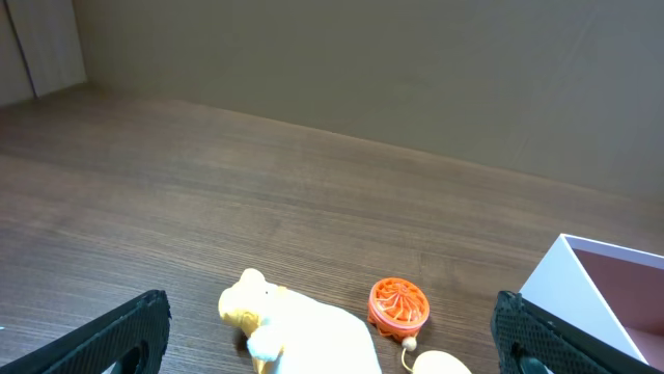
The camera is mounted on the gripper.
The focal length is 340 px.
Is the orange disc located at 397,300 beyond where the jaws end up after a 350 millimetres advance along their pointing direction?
no
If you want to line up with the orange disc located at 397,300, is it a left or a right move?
I'd say right.
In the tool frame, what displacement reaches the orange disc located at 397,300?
It's 56 millimetres right, 142 millimetres down and 146 millimetres forward.
